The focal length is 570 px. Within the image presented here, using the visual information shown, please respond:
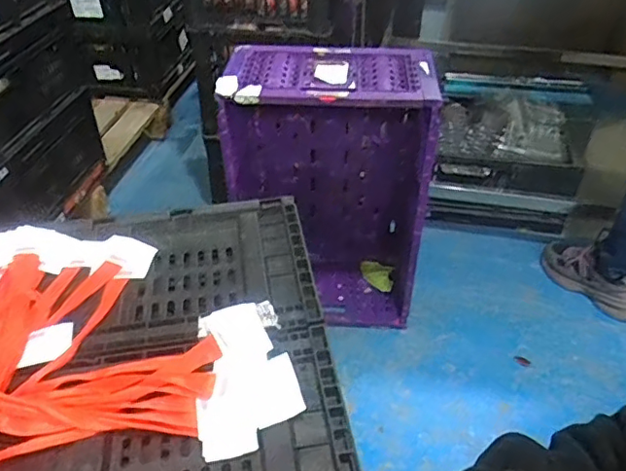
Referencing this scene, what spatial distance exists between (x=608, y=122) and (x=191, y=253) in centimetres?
201.5

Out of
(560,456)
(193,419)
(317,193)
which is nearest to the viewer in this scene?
(560,456)

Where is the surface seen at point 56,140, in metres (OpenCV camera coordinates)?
(-0.612, -0.226, 1.350)

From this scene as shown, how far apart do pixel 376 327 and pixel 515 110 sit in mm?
777

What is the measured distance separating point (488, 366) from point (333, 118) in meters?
0.639

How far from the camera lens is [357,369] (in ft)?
4.065

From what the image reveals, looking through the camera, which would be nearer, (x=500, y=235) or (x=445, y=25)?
(x=500, y=235)

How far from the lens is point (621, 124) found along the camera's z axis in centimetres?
215.4

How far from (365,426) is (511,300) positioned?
0.514 metres

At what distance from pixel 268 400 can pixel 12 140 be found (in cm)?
101.0

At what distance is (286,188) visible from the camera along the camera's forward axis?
1.323 meters

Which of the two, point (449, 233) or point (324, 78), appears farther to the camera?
point (449, 233)

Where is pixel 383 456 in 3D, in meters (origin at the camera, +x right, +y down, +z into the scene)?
(0.136, 0.427, 1.092)

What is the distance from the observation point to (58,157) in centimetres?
136.9

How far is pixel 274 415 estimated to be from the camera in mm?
441

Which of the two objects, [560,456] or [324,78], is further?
[324,78]

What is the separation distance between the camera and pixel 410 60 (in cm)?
104.4

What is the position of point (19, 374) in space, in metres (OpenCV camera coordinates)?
(-0.242, 0.114, 0.467)

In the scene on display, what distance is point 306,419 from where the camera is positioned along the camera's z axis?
438mm

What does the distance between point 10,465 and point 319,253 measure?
1045mm

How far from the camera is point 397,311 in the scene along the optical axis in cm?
134.5

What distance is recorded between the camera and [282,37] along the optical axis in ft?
4.081

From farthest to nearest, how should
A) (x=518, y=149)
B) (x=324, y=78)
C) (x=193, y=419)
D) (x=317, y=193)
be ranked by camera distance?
(x=518, y=149) → (x=317, y=193) → (x=324, y=78) → (x=193, y=419)
